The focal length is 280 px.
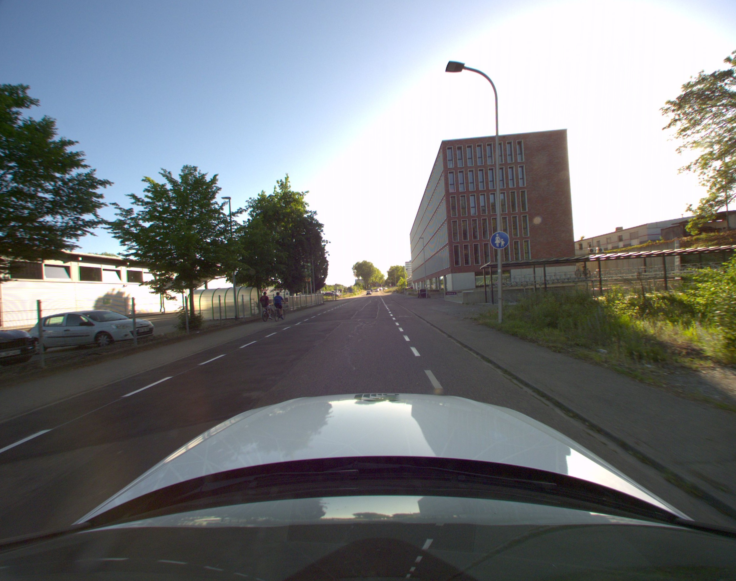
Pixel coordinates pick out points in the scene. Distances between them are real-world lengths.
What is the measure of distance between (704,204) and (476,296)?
18.2 meters

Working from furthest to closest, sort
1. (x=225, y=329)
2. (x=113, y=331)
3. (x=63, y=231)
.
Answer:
1. (x=225, y=329)
2. (x=113, y=331)
3. (x=63, y=231)

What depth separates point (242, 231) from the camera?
63.1ft

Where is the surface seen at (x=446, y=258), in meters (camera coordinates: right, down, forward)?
(10.71, -4.37, 39.97)

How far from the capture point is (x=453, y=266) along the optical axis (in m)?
38.0

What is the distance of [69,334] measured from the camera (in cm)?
1027

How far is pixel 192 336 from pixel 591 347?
45.2 ft

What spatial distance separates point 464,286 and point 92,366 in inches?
1440

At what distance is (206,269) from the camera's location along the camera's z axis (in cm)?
1267

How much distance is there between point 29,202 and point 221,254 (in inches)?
238

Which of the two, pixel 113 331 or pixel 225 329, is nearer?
pixel 113 331

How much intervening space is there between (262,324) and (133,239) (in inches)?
274

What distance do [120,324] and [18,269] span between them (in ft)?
14.7

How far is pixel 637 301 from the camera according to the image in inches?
595

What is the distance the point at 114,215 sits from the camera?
10.5m

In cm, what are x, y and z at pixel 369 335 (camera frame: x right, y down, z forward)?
(-13, 153, 922)

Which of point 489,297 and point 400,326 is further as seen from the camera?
point 489,297

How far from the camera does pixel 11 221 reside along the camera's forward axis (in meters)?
6.99

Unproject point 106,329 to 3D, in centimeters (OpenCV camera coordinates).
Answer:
(-995, 150, 1028)

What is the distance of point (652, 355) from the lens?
561 cm

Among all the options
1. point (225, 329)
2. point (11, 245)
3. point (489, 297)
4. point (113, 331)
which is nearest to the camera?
point (11, 245)

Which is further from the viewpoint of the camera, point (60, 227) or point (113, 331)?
point (113, 331)

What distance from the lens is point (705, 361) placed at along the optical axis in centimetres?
532
